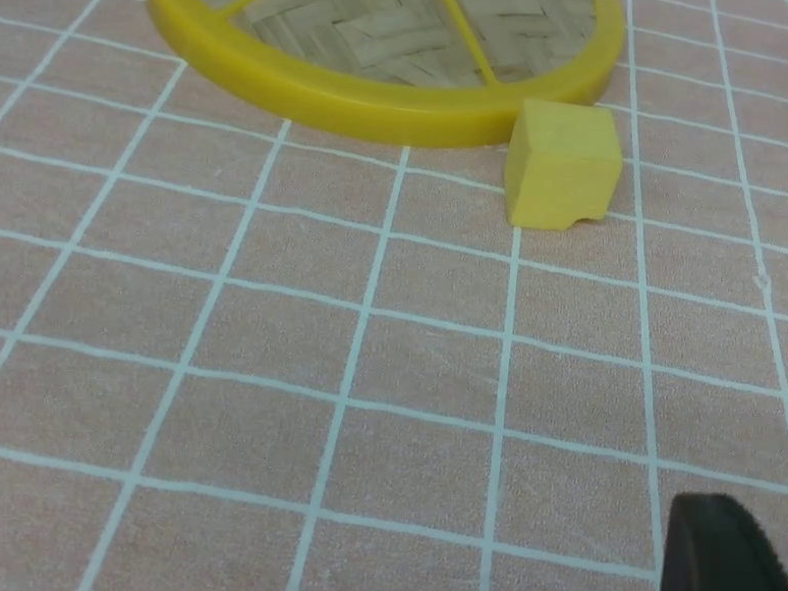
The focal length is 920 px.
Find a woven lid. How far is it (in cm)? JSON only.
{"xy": [357, 16], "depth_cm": 37.8}
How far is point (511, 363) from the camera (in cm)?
29.6
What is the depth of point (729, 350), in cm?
32.1
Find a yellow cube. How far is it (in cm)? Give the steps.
Position in the image: (566, 154)
Endpoints: (556, 229), (570, 104)
Size in pixels = sqrt((570 - 556)**2 + (229 - 104)**2) = 126 px
Physical size ~ 4.7 cm
Distance from the camera = focal length * physical size / size in pixels = 920 * 4.7 / 126 = 34.3 cm
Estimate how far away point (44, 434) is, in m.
0.244
